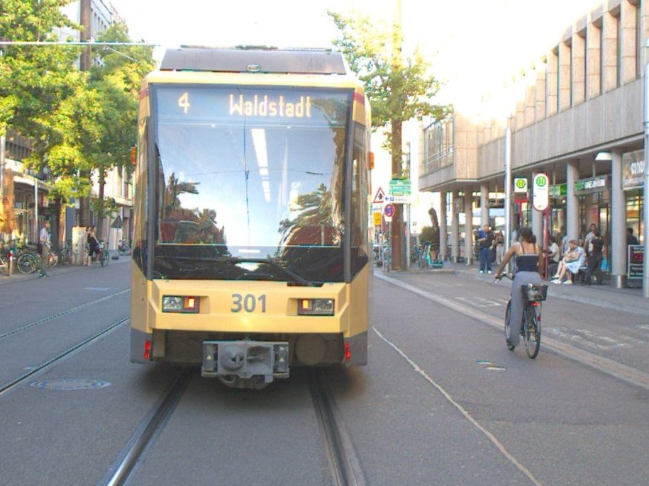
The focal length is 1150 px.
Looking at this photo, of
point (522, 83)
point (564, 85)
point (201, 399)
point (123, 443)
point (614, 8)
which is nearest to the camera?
point (123, 443)

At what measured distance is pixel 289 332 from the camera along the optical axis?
32.4 feet

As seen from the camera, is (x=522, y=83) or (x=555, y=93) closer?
(x=555, y=93)

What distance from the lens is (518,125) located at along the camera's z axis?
146ft

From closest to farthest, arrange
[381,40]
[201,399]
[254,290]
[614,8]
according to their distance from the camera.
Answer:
1. [254,290]
2. [201,399]
3. [614,8]
4. [381,40]

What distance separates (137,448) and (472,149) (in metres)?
45.8

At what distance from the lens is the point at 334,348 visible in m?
11.1

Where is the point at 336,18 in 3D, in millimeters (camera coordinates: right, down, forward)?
(527, -9353, 49990)

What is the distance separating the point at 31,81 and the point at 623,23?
17408 mm

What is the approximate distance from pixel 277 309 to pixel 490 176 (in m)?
41.2

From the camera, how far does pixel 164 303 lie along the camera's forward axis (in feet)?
32.9

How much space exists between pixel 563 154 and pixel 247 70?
27559 millimetres

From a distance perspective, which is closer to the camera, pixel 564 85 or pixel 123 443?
pixel 123 443

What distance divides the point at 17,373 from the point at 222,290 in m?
4.04

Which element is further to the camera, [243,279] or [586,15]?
[586,15]

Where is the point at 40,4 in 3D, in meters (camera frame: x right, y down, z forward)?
(-8.69, -6.94, 34.86)

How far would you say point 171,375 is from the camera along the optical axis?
12.6 meters

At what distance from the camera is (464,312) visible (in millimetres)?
24978

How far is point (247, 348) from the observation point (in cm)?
962

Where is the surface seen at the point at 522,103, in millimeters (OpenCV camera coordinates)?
(7683, -5185, 44385)

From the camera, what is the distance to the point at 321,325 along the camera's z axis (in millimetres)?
9942

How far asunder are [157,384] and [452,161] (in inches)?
1745

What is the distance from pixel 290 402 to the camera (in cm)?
1057
